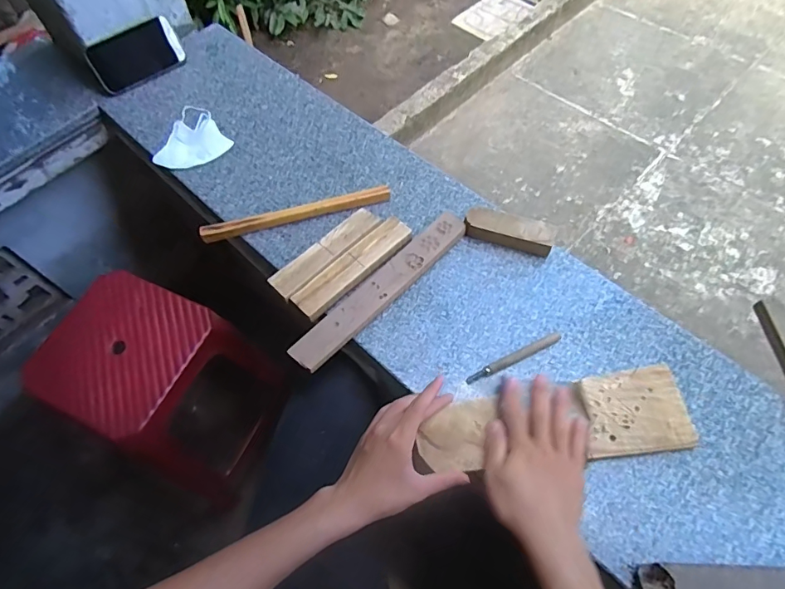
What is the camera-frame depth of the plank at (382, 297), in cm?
62.7
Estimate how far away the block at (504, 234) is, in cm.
65.4
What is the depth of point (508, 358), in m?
0.576
